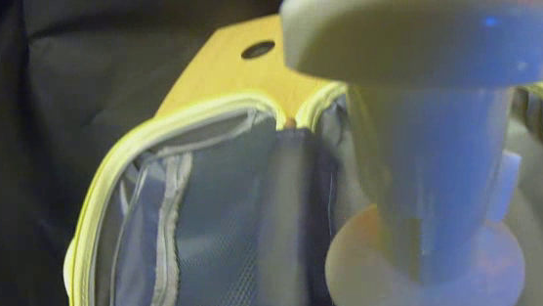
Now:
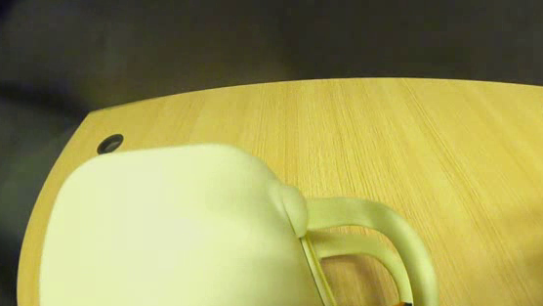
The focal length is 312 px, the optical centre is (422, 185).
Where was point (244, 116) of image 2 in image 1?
hidden
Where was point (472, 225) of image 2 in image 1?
out of view
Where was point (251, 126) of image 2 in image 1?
hidden
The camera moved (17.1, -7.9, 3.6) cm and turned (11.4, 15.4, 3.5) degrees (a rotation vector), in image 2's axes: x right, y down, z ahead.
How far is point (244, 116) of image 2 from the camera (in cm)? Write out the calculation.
In image 1: hidden, so can't triangulate
Depth ≈ 41.7 cm
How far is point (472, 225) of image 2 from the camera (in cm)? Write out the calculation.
In image 1: out of view, so can't triangulate
Depth ≈ 36.3 cm
